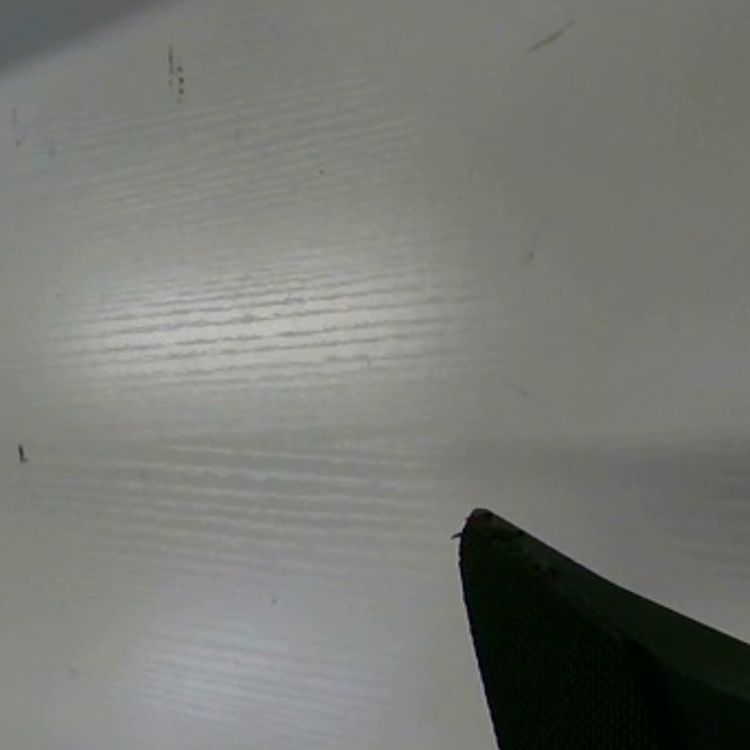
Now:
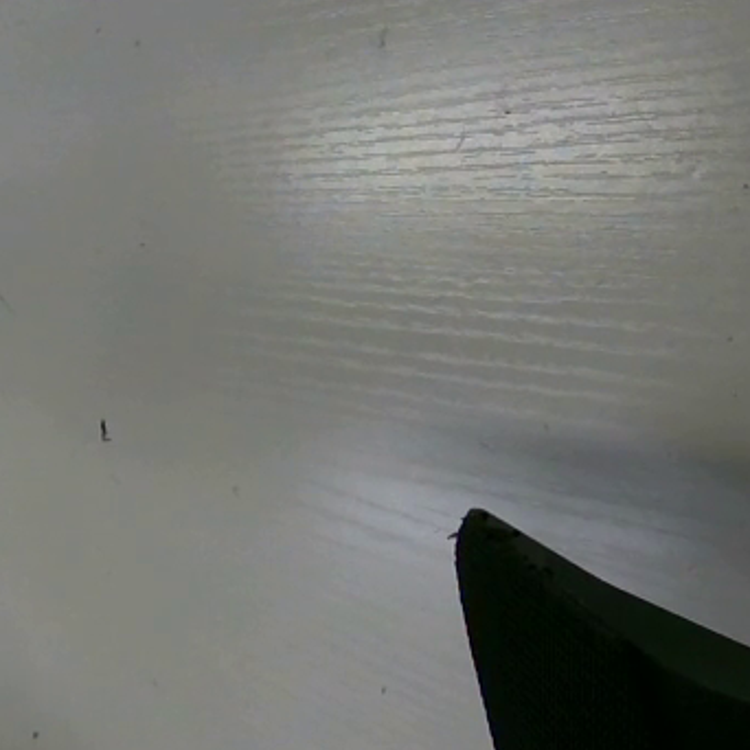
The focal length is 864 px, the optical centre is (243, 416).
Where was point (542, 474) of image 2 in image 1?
[372, 400]
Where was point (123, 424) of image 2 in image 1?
[40, 444]
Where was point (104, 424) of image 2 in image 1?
[21, 448]
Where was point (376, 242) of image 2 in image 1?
[243, 265]
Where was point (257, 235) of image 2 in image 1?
[154, 274]
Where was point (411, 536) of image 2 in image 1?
[286, 470]
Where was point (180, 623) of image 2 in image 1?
[97, 606]
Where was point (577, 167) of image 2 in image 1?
[369, 199]
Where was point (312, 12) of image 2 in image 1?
[188, 121]
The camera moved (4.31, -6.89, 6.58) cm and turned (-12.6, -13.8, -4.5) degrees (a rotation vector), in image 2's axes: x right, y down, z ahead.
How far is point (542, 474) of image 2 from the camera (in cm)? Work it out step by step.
In image 1: (372, 400)
Lens distortion: small
With the camera's turn undone = (372, 400) rotated by (12.6, 13.8, 4.5) degrees = (614, 217)
Shift in y = 217 - 474 = -257 px
Pixels from centre = 217 - 416 = -199 px
Depth = (focal length * move down - pixels from centre * move ahead) / shift = (864 * (-6.89) - (-199) * 6.58) / (-257) = (-5952.96 - (-1309.42)) / (-257) = -4643.54 / (-257) = 18.1 cm
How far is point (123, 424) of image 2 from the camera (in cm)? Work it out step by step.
In image 1: (40, 444)
Lens distortion: small
With the camera's turn undone = (40, 444) rotated by (12.6, 13.8, 4.5) degrees = (257, 245)
Shift in y = 245 - 424 = -179 px
Pixels from centre = 245 - 416 = -171 px
Depth = (focal length * move down - pixels from centre * move ahead) / shift = (864 * (-6.89) - (-171) * 6.58) / (-179) = (-5952.96 - (-1125.18)) / (-179) = -4827.78 / (-179) = 27.0 cm
